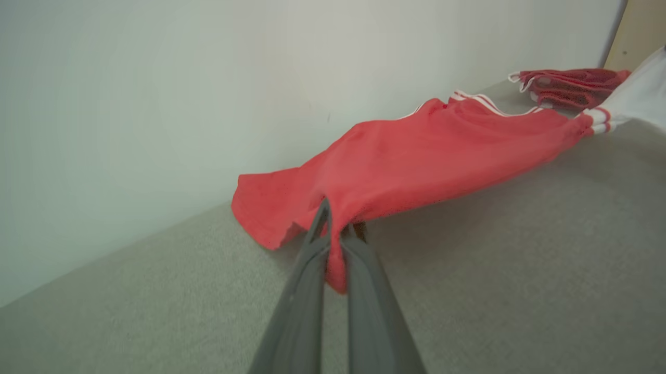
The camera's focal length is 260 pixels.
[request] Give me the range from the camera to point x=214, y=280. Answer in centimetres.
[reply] 23.6 cm.
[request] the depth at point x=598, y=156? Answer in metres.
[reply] 0.277 m.
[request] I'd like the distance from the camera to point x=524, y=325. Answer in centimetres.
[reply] 16.7 cm.
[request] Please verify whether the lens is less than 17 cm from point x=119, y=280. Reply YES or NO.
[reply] NO.
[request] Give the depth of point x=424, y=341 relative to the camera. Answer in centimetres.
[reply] 16.9 cm.
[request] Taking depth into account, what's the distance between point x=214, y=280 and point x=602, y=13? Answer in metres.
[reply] 1.367 m.
